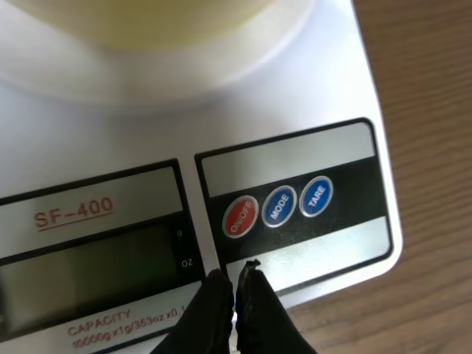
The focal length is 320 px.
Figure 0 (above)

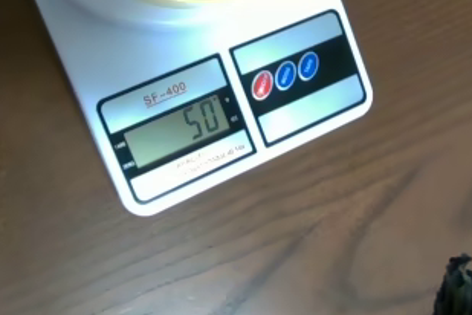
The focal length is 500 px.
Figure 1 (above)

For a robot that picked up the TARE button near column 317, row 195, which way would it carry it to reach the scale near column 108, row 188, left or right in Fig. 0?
left
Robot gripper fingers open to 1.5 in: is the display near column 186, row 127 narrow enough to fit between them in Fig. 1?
yes
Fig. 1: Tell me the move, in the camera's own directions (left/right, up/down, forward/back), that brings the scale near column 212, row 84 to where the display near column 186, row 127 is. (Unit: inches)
left by 0.5 in, down by 0.9 in, back by 0.1 in
